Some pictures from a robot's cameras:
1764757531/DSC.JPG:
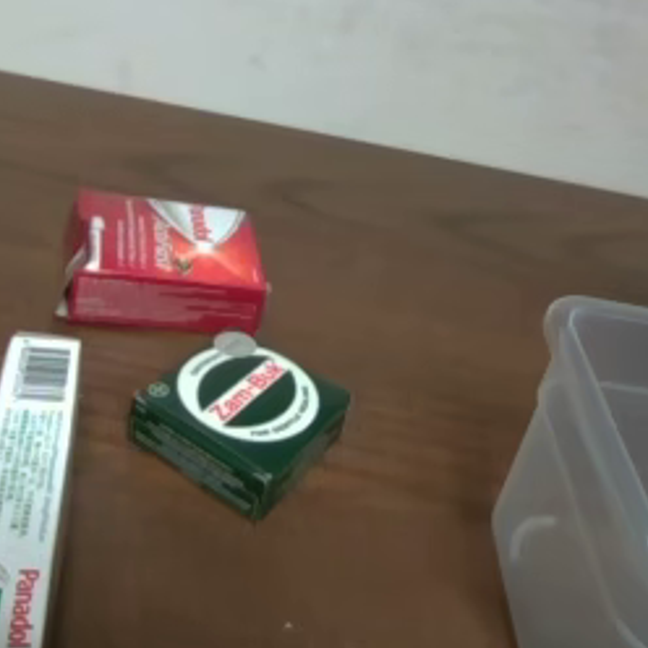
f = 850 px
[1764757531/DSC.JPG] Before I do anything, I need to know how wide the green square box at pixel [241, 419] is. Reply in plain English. It's about 6.4 cm across.
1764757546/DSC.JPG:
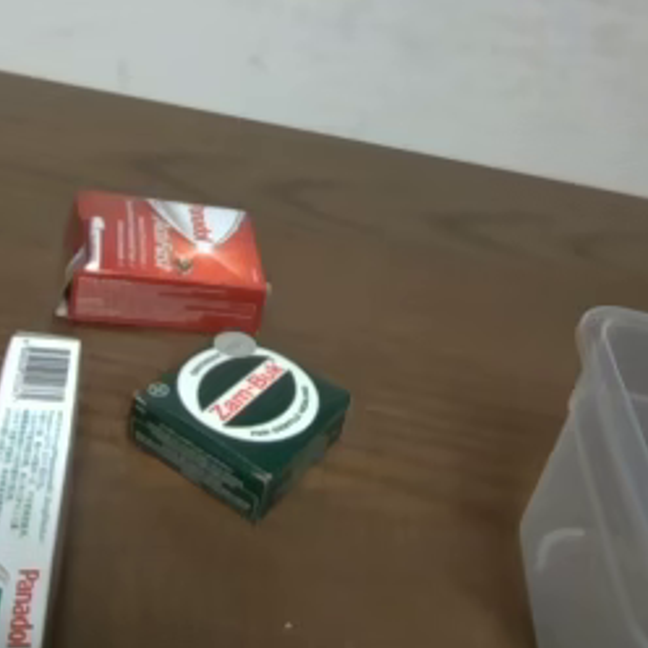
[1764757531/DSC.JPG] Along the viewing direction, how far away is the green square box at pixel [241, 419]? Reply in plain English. Depth: 32.0 cm.
